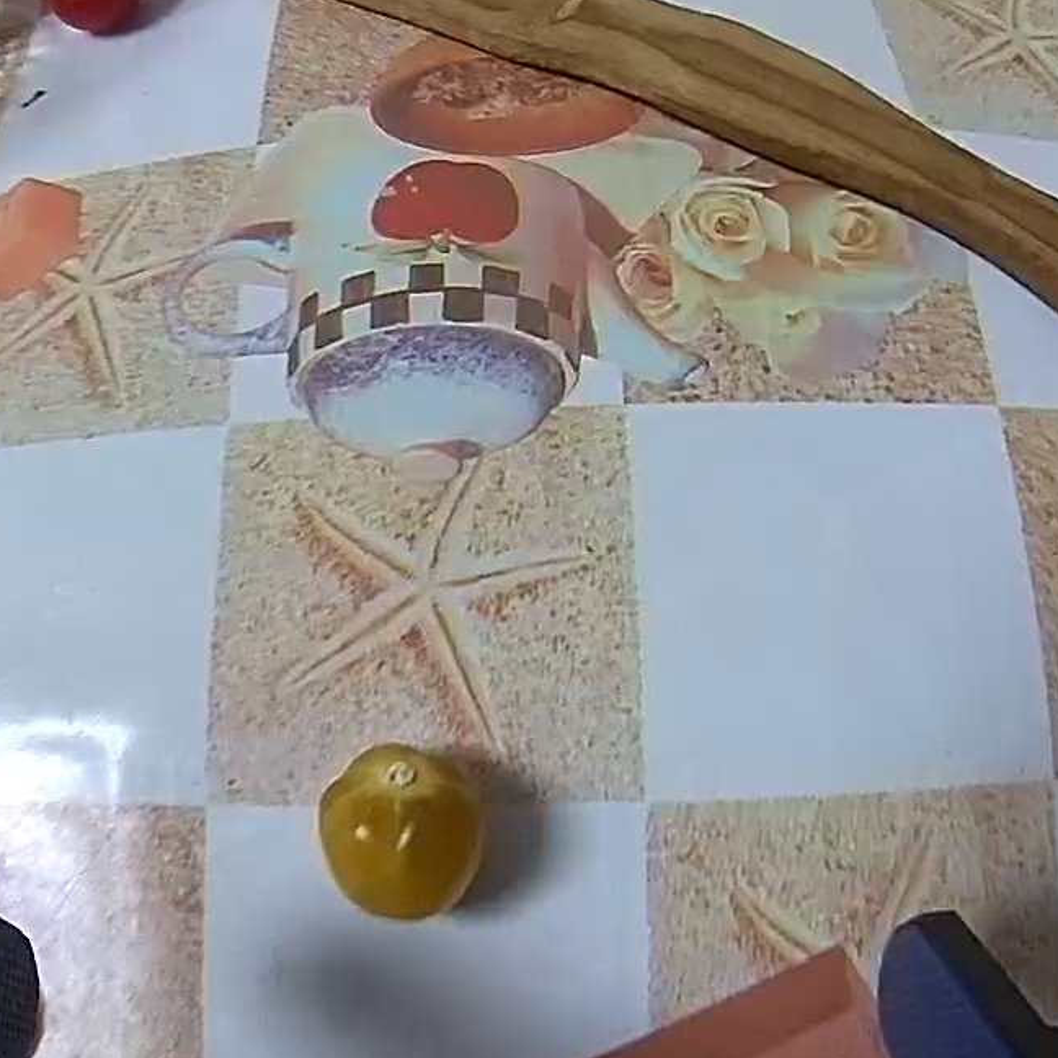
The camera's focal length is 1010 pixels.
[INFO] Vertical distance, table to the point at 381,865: 1.7 centimetres
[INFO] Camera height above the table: 14.6 centimetres
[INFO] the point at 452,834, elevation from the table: 1.6 centimetres
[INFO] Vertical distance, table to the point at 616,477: 0.0 centimetres
